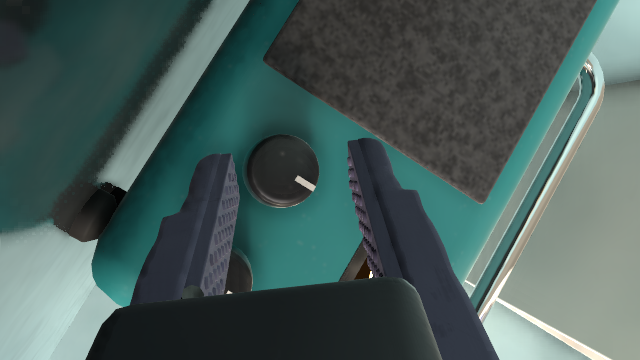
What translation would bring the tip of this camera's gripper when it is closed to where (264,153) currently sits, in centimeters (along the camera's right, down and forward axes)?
(-1.1, -0.6, 1.2)

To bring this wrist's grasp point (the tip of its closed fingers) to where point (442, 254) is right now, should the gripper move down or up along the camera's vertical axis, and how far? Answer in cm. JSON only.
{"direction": "down", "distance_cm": 1.9}

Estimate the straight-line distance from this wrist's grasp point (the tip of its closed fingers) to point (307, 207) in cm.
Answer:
3.5

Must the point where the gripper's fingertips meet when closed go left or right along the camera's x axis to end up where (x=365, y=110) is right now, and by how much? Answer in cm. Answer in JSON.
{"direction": "right", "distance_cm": 2.7}

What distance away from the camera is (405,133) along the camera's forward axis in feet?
0.67

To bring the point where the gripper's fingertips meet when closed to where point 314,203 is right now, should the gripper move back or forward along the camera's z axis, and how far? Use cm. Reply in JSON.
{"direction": "forward", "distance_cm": 3.2}

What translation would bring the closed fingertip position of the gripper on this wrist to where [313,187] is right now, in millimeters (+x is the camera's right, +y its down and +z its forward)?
(7, 6, 14)

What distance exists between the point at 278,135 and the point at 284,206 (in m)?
0.03

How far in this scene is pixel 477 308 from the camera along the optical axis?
256 mm

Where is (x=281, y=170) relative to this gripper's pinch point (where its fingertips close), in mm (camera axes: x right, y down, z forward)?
(-5, 0, 13)

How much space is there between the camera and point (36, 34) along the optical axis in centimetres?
8.3

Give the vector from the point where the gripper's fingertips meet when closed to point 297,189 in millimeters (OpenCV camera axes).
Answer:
(1, 7, 14)

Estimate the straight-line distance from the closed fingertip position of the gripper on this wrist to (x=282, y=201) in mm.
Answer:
18

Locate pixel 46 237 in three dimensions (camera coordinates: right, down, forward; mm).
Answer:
(-91, 19, 169)

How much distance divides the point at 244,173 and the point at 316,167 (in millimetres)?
26

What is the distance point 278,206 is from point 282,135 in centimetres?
2.5

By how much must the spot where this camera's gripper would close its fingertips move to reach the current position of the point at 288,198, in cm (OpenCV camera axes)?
(-0.2, 1.0, 1.3)

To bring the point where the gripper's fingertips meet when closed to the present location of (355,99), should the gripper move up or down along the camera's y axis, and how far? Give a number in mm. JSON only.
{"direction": "up", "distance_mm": 28}

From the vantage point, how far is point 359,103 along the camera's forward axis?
0.661ft

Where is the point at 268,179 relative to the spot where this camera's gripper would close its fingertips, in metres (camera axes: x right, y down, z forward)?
(-0.009, 0.003, 0.012)
